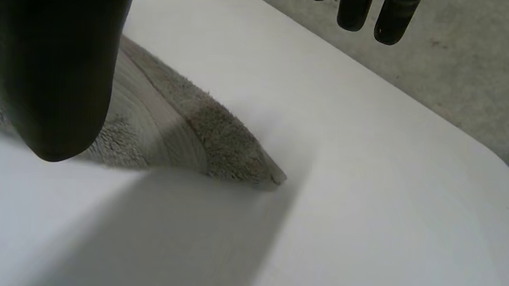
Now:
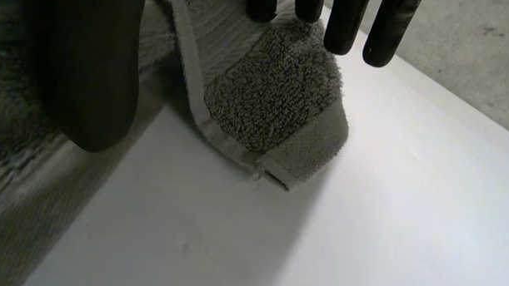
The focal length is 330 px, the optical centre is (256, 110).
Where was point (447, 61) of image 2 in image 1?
[403, 69]
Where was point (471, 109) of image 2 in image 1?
[423, 109]
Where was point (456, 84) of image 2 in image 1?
[411, 88]
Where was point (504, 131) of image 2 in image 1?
[449, 127]
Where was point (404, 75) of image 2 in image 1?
[367, 86]
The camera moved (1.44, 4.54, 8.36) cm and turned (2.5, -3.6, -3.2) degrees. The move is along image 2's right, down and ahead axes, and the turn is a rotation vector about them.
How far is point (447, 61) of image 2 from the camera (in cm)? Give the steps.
In image 1: (403, 69)
Lens distortion: small
With the camera's turn undone = (403, 69) rotated by (-2.5, 3.6, 3.2) degrees = (430, 92)
Parallax in y = 92 - 61 = 31 px
Pixels from centre = 92 - 110 = -18 px
Depth = (focal length * move down - pixels from centre * move ahead) / parallax = (330 * 4.54 - (-18) * 8.36) / 31 = (1498.2 - (-150.48)) / 31 = 1648.68 / 31 = 53.2 cm
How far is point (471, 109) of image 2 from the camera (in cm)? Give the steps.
In image 1: (423, 109)
Lens distortion: small
With the camera's turn undone = (423, 109) rotated by (-2.5, 3.6, 3.2) degrees = (450, 134)
Parallax in y = 134 - 109 = 25 px
Pixels from centre = 134 - 110 = 24 px
Depth = (focal length * move down - pixels from centre * move ahead) / parallax = (330 * 4.54 - 24 * 8.36) / 25 = (1498.2 - 200.64) / 25 = 1297.56 / 25 = 51.9 cm
